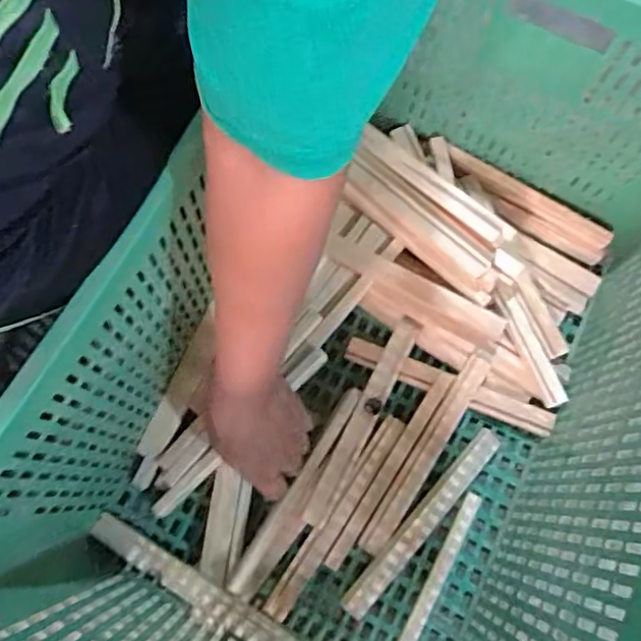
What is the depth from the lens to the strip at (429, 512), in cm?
60.9
